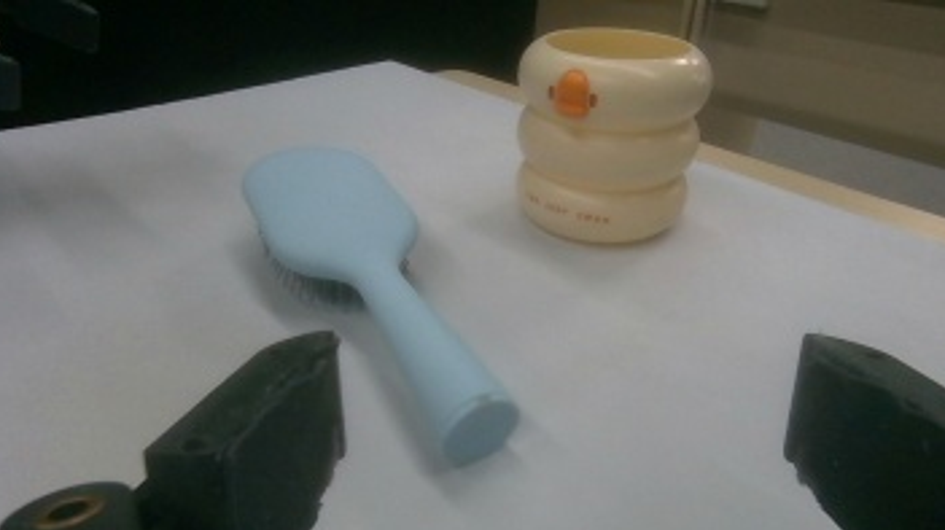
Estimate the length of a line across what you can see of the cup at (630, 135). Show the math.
Real span ≈ 9.9 cm
Opposite edges: (518, 135), (698, 135)
Span in pixels = 698 − 518 = 180 px
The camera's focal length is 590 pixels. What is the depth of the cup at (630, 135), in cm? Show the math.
Distance = focal length × real span ÷ span in pixels = 590 × 9.9 ÷ 180 = 32.5 cm
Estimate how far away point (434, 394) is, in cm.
20.5
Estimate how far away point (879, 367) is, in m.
0.083
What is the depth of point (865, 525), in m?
0.080
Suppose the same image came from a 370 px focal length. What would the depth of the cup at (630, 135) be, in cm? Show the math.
Distance = focal length × real span ÷ span in pixels = 370 × 9.9 ÷ 180 = 20.4 cm
